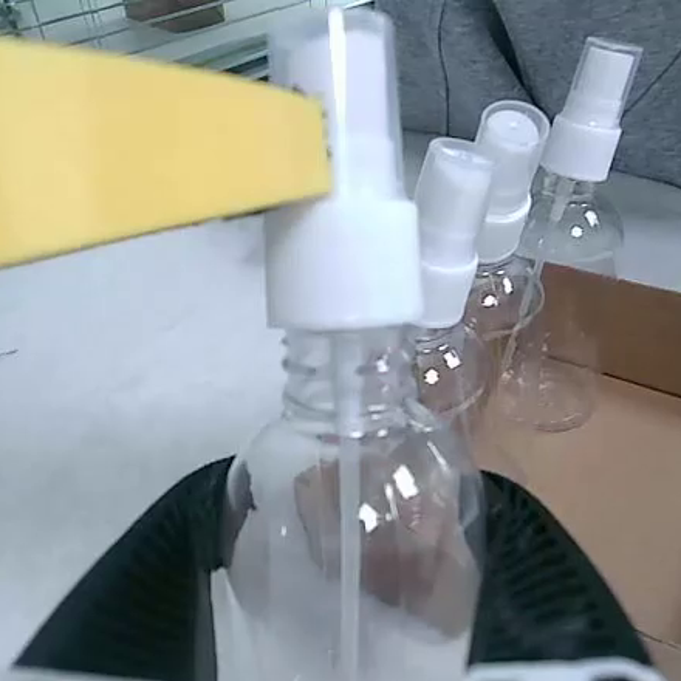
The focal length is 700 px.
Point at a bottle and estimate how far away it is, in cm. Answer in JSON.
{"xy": [547, 387], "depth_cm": 31.9}
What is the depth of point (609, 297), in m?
0.304
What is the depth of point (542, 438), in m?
0.307
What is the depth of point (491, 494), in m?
0.120
